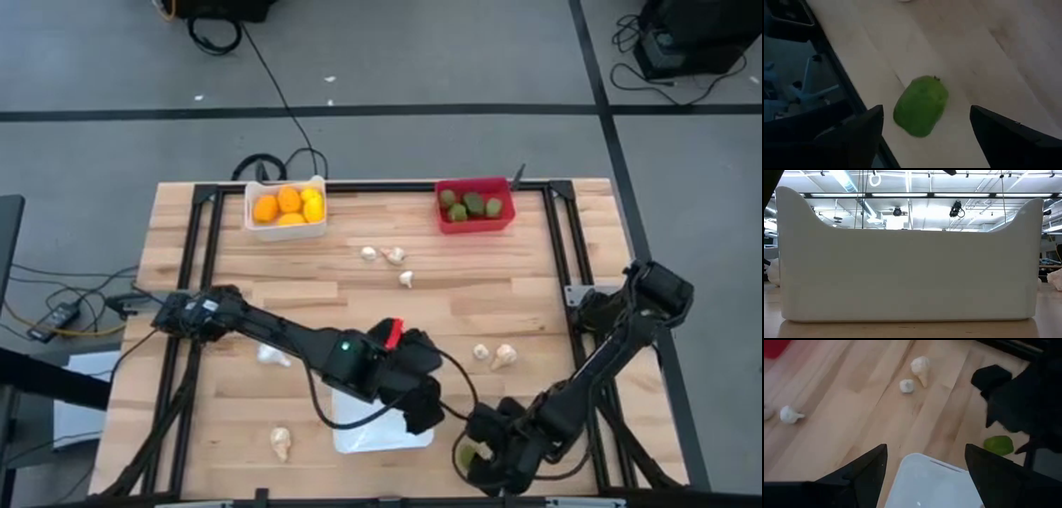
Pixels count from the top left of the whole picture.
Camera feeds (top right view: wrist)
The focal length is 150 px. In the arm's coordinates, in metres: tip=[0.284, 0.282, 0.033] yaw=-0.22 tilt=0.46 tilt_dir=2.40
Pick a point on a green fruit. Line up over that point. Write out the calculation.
Green fruit: at (921, 105)
Spot straight below the gripper: (931, 108)
Error right in the image ≈ -0.008 m
Error up in the image ≈ 0.002 m
Image right, in the arm's axes = (cos(yaw), sin(yaw)) = (cos(-0.22), sin(-0.22)) = (0.976, -0.218)
Image up, in the arm's axes = (-sin(yaw), cos(yaw)) = (0.218, 0.976)
Move = error right × image right + error up × image up = -0.008 × (0.976, -0.218) + 0.002 × (0.218, 0.976) = (-0.007, 0.004) m
Goal = tip + move = (0.284, 0.282) + (-0.007, 0.004) = (0.277, 0.286) m
Distance to move = √((-0.007)² + 0.004²) = 0.008 m
Lined up before the move (within 0.02 m)? 0.008 < 0.02, so yes
